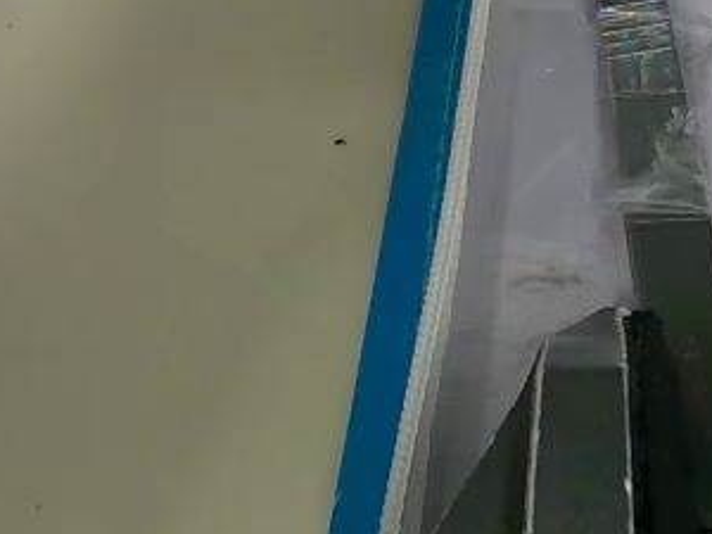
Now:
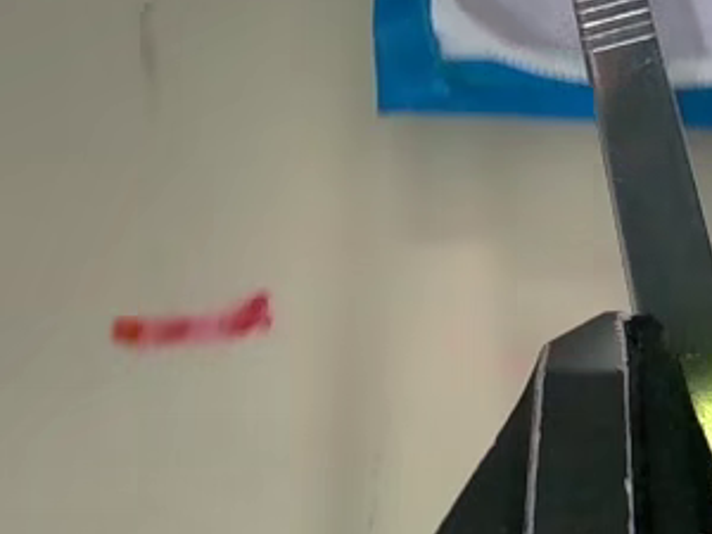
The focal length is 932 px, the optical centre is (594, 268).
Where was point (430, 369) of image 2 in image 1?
out of view
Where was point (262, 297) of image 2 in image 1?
out of view
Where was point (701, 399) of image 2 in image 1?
moved
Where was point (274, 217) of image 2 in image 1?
out of view
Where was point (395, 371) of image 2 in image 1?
out of view
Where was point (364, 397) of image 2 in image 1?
out of view
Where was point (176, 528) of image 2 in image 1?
out of view
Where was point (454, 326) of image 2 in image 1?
out of view
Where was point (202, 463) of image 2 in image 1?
out of view
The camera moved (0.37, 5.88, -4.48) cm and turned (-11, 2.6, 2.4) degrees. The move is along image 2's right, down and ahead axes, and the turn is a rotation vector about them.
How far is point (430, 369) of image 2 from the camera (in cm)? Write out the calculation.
Match in image 1: out of view, so can't triangulate
Estimated depth ≈ 12.7 cm
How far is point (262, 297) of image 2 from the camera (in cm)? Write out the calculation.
Match in image 1: out of view, so can't triangulate
Estimated depth ≈ 12.6 cm
